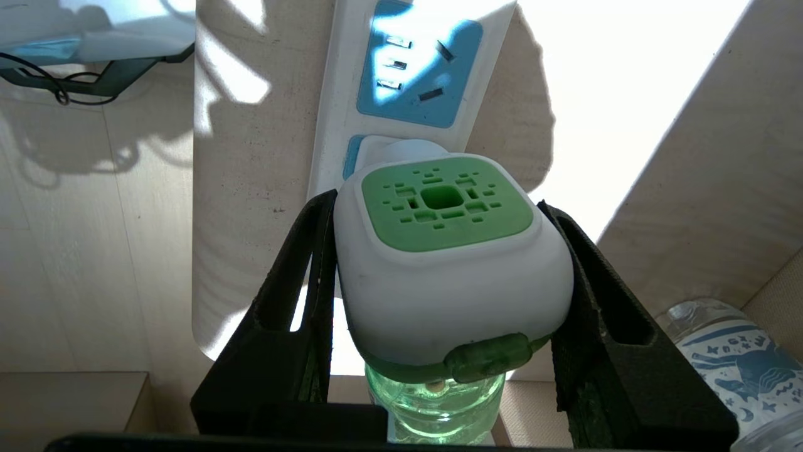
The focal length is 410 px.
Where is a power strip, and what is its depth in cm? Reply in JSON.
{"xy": [414, 49], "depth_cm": 14.8}
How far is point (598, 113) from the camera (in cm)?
18.2
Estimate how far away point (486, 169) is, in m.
0.105
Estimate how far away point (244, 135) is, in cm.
16.7
